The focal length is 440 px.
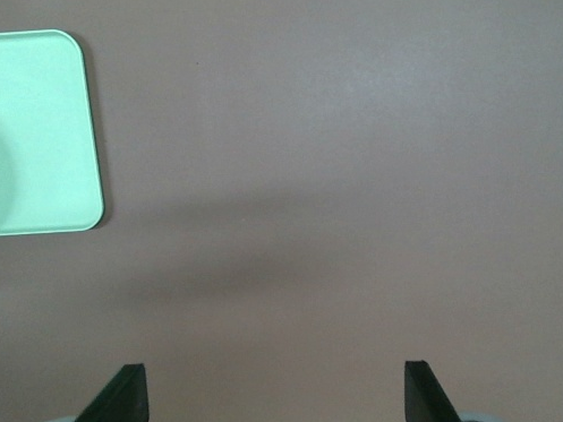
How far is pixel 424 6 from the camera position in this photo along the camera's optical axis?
0.54m

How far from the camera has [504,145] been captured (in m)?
0.56

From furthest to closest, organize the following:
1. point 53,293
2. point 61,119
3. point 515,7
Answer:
point 53,293 → point 61,119 → point 515,7

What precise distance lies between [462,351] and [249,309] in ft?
1.03

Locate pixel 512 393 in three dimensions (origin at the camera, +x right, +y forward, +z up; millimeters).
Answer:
(340, 623, -268)

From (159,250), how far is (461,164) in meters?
0.43

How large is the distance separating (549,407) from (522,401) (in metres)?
0.04

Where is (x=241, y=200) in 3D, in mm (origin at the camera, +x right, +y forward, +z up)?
(-54, 604, 14)

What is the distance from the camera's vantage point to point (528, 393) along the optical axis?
2.039ft

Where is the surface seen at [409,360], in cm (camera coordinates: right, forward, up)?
(18.6, 62.5, -21.7)

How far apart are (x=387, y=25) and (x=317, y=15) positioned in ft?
0.30

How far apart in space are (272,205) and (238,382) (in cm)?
27.1

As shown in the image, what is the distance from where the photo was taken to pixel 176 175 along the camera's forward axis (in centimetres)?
60.5

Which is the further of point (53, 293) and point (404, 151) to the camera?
point (53, 293)

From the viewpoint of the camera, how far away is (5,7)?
0.58 metres

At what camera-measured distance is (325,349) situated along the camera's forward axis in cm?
63.1

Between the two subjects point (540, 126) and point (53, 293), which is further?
point (53, 293)

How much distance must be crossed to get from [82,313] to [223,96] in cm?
37.4

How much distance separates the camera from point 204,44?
572 millimetres

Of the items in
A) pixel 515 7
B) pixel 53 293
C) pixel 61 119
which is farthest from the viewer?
pixel 53 293

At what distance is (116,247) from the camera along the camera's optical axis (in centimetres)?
62.8

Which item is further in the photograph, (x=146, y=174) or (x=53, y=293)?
(x=53, y=293)

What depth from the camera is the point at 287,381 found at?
2.114 ft
